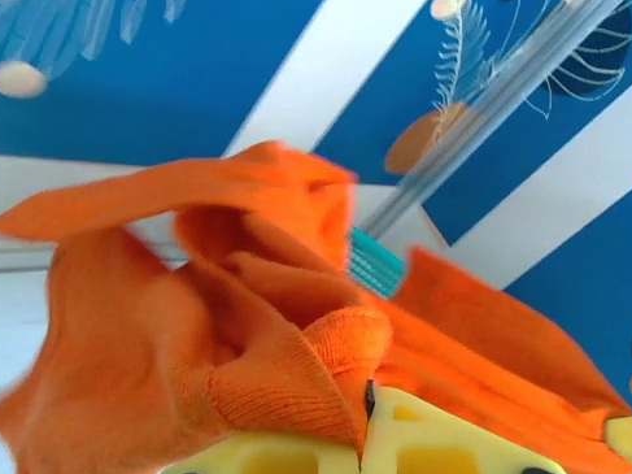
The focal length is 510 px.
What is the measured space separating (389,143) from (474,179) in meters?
0.17

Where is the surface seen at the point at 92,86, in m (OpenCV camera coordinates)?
(-0.196, -0.133, 0.462)

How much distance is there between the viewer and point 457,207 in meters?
0.86

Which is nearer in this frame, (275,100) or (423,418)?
(423,418)

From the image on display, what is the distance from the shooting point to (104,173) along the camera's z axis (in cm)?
55.2

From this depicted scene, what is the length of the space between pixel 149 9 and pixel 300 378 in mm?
428

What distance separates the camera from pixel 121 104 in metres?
0.49

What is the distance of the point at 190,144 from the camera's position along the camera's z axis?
57.5 cm

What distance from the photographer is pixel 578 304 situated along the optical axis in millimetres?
721

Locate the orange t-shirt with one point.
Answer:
[173, 344]

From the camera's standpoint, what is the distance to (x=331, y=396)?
0.256 ft

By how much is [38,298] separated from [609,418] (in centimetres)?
53.3

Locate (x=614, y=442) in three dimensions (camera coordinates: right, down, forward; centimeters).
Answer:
(17.6, 12.1, 28.9)

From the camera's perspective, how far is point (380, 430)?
74 mm

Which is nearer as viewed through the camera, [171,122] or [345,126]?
[171,122]

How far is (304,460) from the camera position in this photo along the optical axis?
0.07 metres

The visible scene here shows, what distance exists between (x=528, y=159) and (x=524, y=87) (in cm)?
11.0

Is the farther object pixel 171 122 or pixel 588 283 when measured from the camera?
pixel 588 283

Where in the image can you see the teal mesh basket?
(375, 260)
